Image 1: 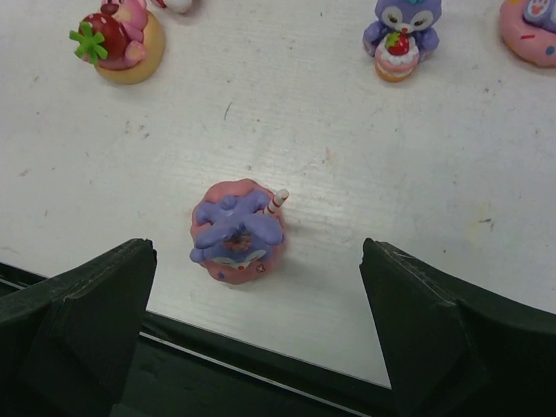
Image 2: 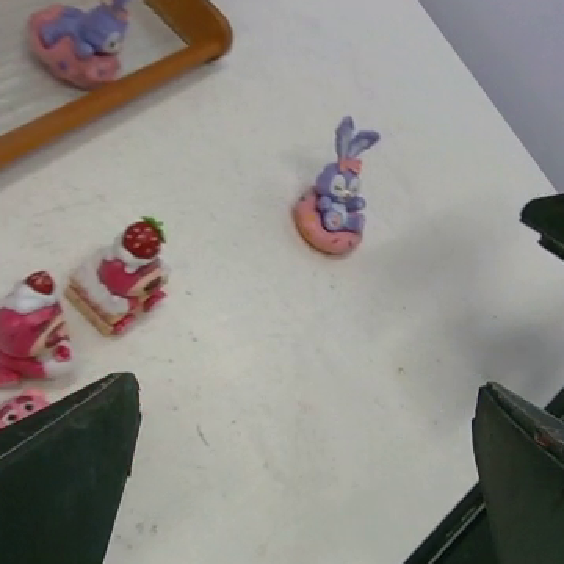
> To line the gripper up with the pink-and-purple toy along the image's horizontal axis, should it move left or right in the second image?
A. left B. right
A.
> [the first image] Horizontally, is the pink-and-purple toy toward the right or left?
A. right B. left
A.
